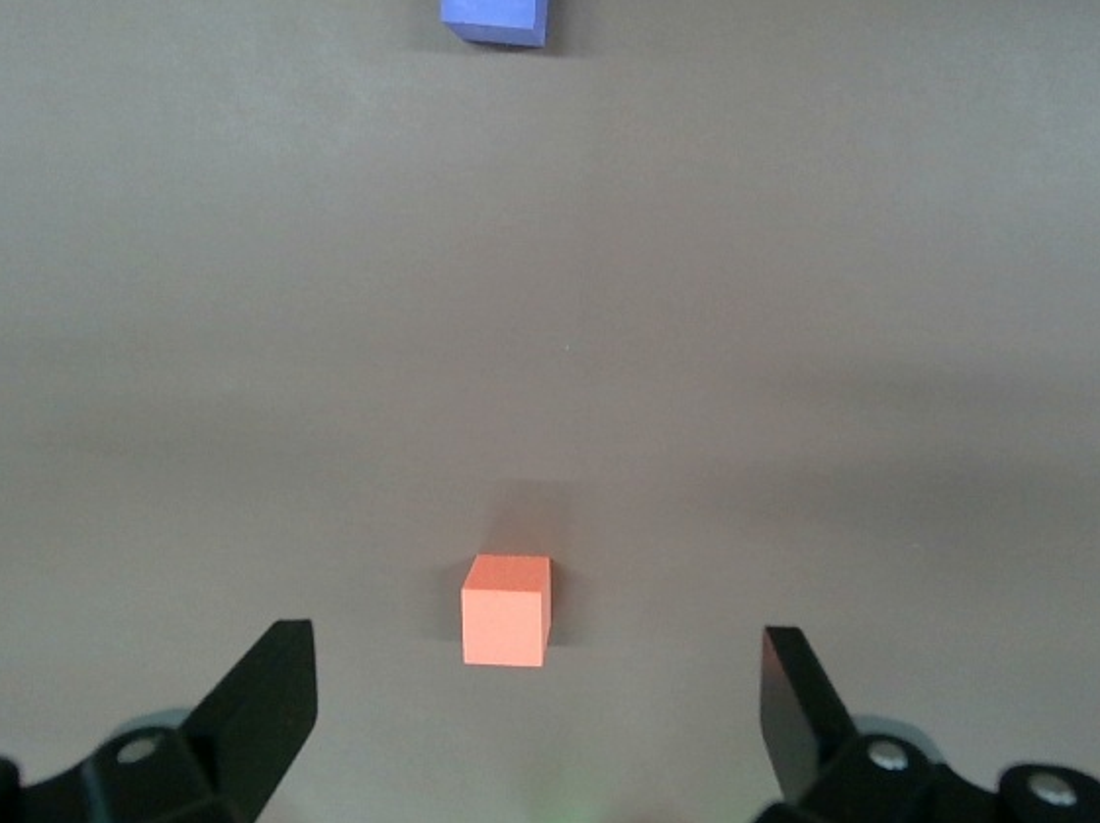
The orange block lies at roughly 57.3 cm from the camera.
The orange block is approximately 6.6 cm in width.
